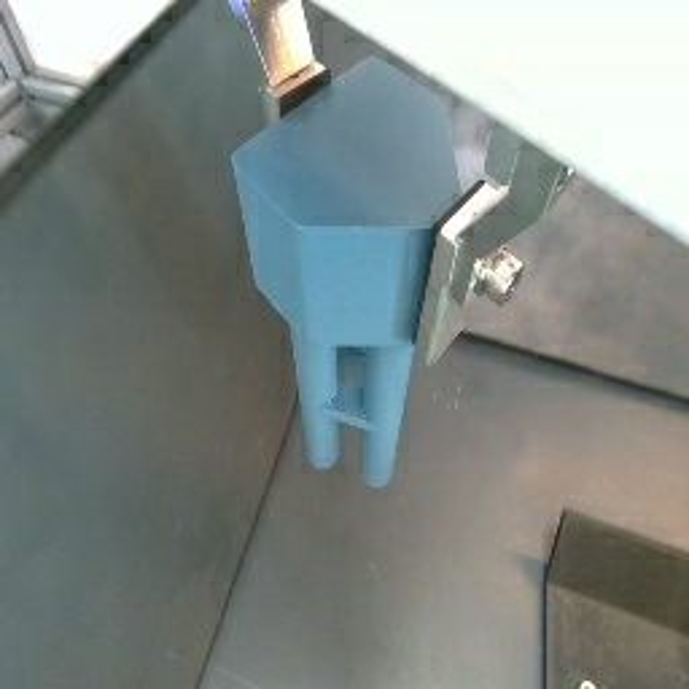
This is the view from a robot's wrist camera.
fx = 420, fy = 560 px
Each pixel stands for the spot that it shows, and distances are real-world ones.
Operator: Tell me the distance between the spot at (625,394) and the spot at (222,327).
Robot: 0.341 m
Operator: Kindly provide the distance between the spot at (472,518) and the spot at (518,547).
Robot: 0.034 m
Operator: the depth at the spot at (335,658)?
Robot: 0.270 m
Operator: What's the depth to the spot at (232,660)?
Robot: 0.269 m
Operator: Measure the spot at (466,523) to the spot at (335,658), straight line.
Robot: 0.118 m
Operator: depth from camera for the spot at (222,327)
Robot: 0.310 m
